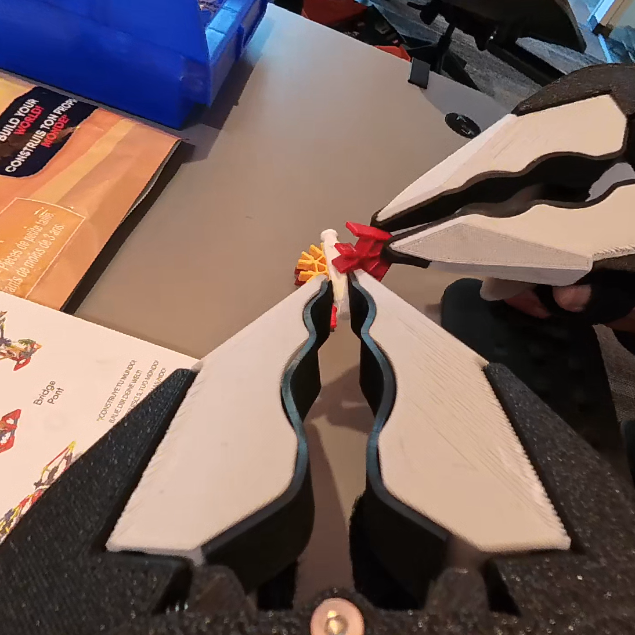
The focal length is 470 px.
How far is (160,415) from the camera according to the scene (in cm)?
8.6

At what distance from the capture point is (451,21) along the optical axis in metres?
1.72

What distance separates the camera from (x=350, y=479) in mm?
199

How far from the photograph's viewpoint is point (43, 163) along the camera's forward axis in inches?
9.29

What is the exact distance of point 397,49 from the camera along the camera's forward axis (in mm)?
1645

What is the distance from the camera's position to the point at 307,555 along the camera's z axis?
177 millimetres

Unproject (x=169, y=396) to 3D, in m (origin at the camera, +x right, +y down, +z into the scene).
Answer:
(-0.028, 0.015, 0.090)

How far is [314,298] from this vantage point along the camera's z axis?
0.394 feet

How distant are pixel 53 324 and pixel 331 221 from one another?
0.537 ft

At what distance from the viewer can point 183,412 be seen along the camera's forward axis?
0.282ft

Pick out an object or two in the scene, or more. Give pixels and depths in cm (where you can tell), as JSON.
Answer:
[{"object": "orange toothed connector", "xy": [311, 261]}, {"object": "grey table", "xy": [272, 157], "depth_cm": 30.8}]

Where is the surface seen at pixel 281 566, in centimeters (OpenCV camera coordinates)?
(-0.5, 4.0, 7.3)
